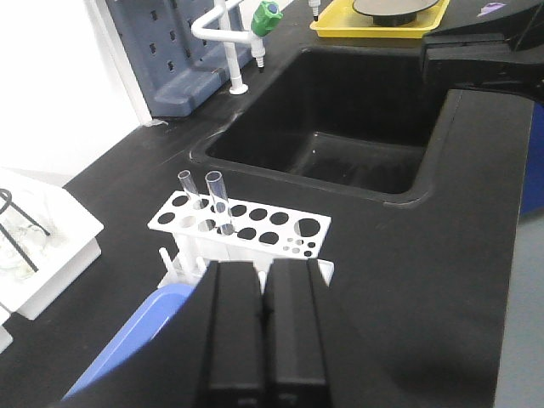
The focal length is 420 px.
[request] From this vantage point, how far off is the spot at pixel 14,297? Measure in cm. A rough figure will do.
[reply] about 52 centimeters
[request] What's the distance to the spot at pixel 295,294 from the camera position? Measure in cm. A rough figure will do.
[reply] about 10 centimeters
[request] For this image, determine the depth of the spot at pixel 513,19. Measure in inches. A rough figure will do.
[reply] about 10 inches
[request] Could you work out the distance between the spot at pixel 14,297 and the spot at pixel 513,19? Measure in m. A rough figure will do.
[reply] about 0.58 meters
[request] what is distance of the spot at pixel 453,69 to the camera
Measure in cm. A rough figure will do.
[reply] about 26 centimeters
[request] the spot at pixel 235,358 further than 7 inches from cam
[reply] nope
